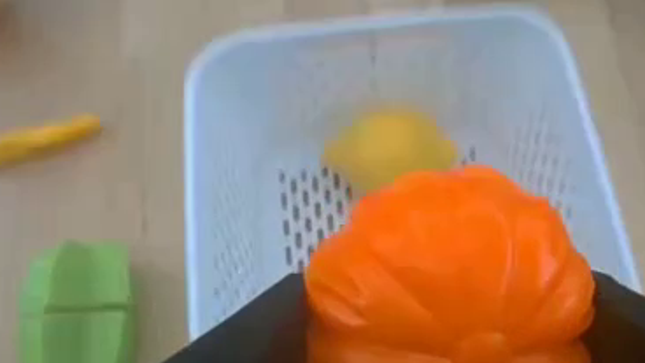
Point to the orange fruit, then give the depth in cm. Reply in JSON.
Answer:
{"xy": [453, 341], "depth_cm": 8.6}

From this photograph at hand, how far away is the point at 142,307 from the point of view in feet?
0.927

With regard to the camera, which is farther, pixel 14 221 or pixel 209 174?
pixel 14 221

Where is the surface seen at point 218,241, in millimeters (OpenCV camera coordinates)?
(-39, 23, 223)

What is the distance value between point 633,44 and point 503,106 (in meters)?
0.116

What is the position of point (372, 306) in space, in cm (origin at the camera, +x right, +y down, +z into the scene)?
(0.8, 2.0, 8.8)

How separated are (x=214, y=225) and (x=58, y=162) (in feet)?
0.457

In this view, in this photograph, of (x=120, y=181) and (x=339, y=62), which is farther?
(x=120, y=181)

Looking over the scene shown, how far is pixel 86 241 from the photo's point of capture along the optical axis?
0.298 metres

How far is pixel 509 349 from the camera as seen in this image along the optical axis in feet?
0.280

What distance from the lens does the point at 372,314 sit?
0.289 feet

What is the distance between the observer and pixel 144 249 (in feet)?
0.964

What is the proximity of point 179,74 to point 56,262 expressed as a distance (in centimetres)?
12.8

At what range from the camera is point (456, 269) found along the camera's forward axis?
8.7 cm

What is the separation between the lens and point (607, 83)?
12.35 inches

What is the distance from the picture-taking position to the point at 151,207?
30.2 centimetres

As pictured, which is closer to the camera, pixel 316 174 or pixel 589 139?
pixel 589 139

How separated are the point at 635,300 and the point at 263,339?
0.190 ft
